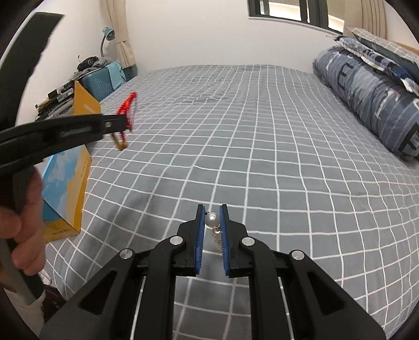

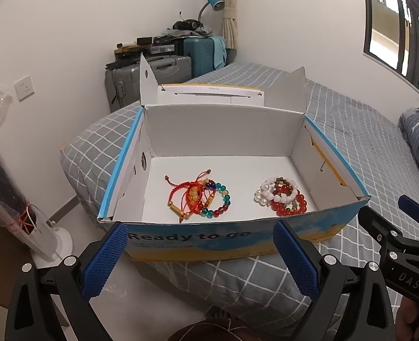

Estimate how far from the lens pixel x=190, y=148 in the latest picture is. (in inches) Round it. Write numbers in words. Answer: fifteen inches
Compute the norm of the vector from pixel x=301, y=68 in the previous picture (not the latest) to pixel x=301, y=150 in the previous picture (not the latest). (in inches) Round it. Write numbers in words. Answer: thirty-eight inches
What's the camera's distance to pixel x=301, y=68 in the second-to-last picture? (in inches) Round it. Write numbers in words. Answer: thirty-three inches
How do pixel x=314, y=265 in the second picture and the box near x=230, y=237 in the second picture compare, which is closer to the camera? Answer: pixel x=314, y=265 in the second picture
